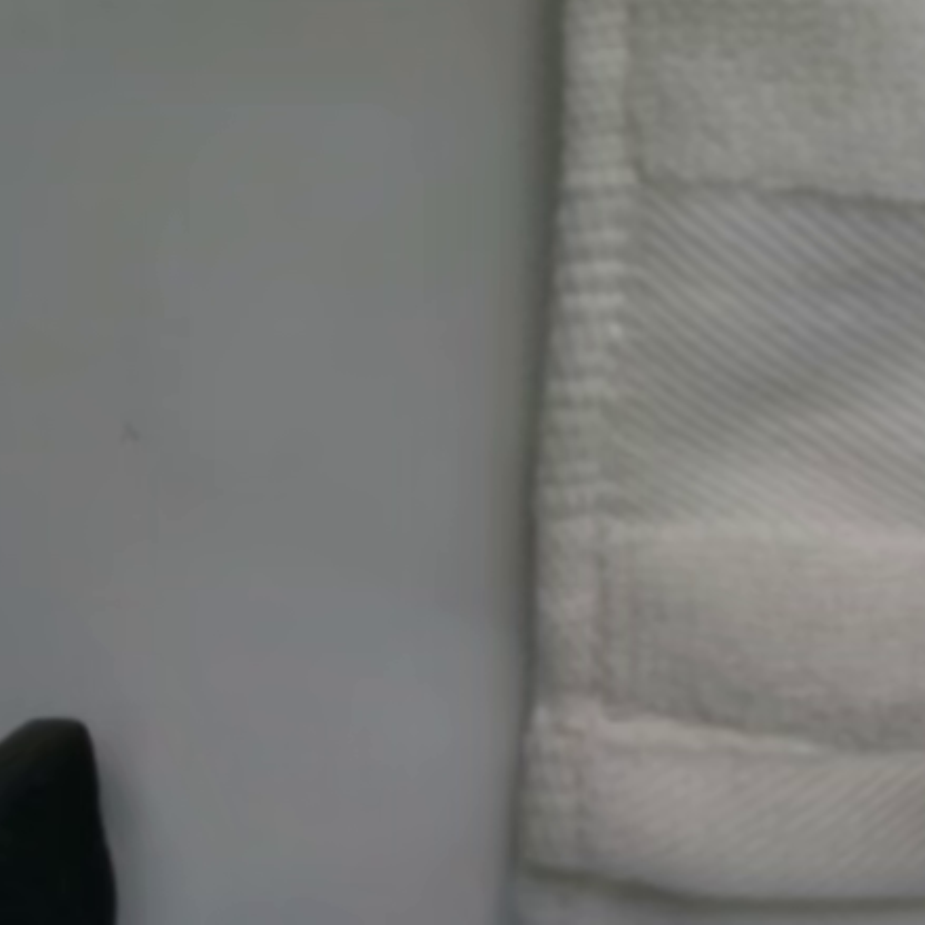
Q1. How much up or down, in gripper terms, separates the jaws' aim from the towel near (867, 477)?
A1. 2.8 cm up

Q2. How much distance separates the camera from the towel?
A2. 11.0 cm

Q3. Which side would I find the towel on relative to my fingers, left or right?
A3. right

